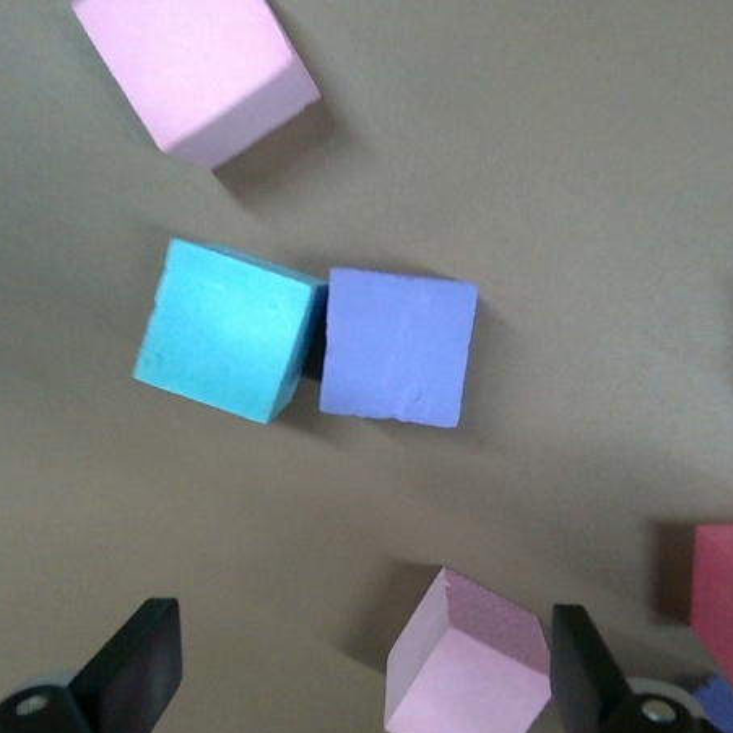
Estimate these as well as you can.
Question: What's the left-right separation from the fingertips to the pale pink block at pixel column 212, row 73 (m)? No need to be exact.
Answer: Left by 0.06 metres.

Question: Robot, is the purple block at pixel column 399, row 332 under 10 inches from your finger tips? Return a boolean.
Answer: True

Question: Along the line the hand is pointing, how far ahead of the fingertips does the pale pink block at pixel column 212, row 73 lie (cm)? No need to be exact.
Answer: 9 centimetres.

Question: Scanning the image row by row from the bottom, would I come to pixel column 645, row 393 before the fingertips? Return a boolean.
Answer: False.

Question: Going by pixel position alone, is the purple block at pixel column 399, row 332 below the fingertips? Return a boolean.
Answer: False.

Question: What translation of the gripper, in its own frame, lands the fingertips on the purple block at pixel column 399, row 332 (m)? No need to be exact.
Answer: Right by 0.01 metres, up by 0.08 metres, forward by 0.10 metres.

